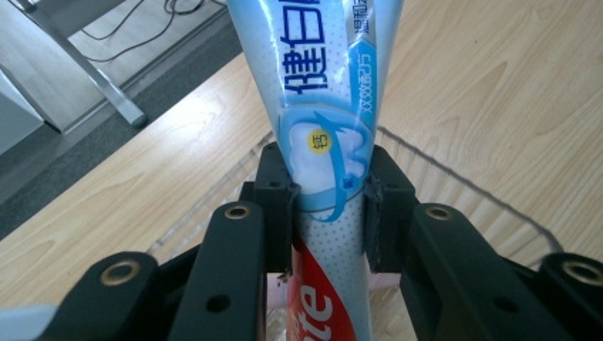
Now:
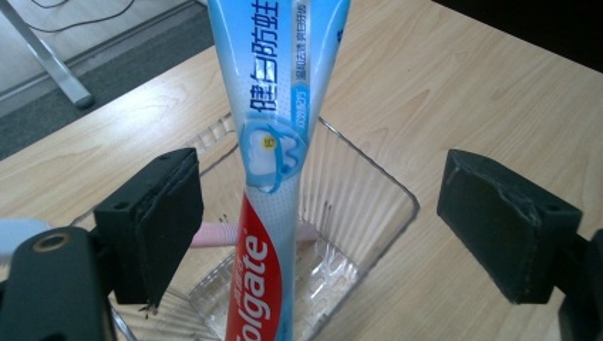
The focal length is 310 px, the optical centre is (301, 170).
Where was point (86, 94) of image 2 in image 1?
[139, 114]
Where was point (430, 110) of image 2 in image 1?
[511, 87]
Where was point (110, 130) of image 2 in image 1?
[150, 155]
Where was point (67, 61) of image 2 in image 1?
[122, 86]
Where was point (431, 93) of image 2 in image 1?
[510, 65]
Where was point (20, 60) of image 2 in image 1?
[84, 91]
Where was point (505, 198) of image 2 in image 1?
on the gripper
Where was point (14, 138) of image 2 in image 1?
[86, 162]
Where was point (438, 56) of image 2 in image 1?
[513, 17]
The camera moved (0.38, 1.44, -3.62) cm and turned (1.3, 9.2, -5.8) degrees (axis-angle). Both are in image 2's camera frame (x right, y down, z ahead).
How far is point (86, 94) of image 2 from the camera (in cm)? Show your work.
Same point in image 1: (139, 114)
Lens distortion: small
With the camera's turn undone = (139, 114) rotated by (-1.3, -9.2, 5.8) degrees = (77, 95)
Disparity in x = 77 - 86 = -9 px, too small to triangulate
Depth ≈ 112.9 cm
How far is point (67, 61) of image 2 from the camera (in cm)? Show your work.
Same point in image 1: (122, 86)
Lens distortion: small
With the camera's turn undone = (122, 86) rotated by (-1.3, -9.2, 5.8) degrees = (61, 62)
Disparity in x = 61 - 67 = -6 px, too small to triangulate
Depth ≈ 127.8 cm
